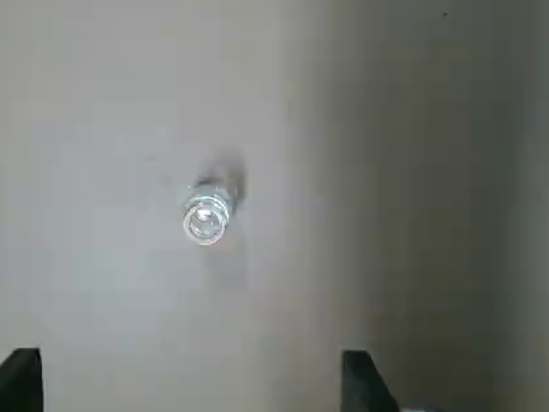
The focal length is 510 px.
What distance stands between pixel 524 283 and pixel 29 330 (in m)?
0.63

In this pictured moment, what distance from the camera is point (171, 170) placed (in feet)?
1.97

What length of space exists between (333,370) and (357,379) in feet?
1.85

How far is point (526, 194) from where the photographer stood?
635mm

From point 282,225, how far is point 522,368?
35.9cm

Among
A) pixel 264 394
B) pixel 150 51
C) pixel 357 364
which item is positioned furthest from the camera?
pixel 264 394

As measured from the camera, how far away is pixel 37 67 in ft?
1.84

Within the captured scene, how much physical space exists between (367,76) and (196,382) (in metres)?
0.44

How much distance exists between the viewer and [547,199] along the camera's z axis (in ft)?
2.09

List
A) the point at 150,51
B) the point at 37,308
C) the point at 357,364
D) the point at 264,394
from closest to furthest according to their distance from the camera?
the point at 357,364, the point at 150,51, the point at 37,308, the point at 264,394

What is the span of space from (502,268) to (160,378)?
452mm

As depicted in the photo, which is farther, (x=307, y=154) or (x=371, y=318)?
(x=371, y=318)

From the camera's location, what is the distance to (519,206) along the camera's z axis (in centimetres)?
63.7

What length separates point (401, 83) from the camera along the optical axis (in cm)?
59.7

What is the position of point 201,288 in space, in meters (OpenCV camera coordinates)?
(-0.091, 0.103, 0.632)

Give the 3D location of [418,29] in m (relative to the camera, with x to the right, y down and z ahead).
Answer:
(0.162, -0.200, 0.586)

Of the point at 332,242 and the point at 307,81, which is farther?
the point at 332,242

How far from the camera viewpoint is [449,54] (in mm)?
594

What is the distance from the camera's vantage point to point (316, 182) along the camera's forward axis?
0.61 m

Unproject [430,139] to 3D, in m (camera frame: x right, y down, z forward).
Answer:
(0.181, -0.079, 0.613)

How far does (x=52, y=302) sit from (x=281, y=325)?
29.2 cm

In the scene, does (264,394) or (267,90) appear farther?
(264,394)

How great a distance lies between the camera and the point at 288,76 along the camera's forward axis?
23.08 inches
